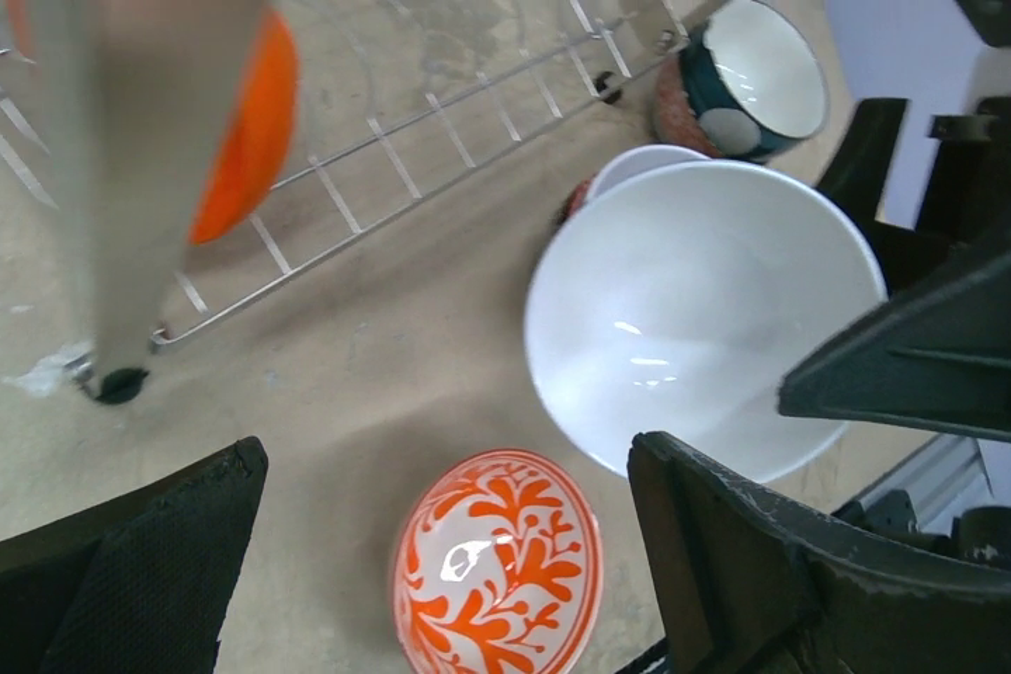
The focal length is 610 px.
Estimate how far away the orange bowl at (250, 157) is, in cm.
20.4
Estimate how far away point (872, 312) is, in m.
0.184
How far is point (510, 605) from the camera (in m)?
0.314
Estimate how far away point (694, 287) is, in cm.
22.5
